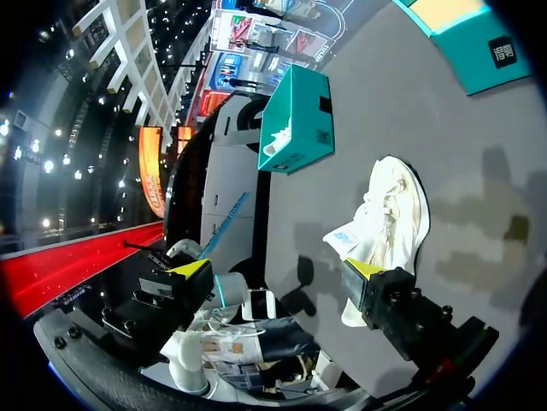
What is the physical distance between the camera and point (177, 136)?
5769 millimetres

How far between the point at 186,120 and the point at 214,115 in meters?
4.495

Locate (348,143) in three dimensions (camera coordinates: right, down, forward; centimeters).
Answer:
(19.3, -14.3, 43.6)

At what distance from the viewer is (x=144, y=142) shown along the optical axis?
5.108 meters

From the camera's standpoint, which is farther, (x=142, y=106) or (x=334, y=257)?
(x=142, y=106)

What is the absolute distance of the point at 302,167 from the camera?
691mm

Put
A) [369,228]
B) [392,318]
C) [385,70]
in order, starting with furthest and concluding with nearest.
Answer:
[385,70], [369,228], [392,318]

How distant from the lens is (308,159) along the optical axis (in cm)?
59.5

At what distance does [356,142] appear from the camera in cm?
40.2

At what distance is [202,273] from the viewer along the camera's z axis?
97mm

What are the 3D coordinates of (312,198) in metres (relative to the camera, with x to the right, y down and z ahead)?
(0.126, 0.001, 0.606)

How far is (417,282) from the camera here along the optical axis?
0.212 m

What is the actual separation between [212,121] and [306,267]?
2697 millimetres

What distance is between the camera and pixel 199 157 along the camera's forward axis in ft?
8.281

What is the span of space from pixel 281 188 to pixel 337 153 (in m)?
0.452

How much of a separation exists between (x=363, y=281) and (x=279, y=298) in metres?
0.846

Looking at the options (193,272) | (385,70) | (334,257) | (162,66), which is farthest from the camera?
(162,66)

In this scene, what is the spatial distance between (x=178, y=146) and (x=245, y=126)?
4.322 meters

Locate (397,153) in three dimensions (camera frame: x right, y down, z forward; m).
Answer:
(0.236, -0.086, 0.287)

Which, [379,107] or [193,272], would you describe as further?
[379,107]

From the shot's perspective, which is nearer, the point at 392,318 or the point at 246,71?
the point at 392,318

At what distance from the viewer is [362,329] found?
29.8 centimetres

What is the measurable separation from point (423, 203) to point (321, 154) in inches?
13.98
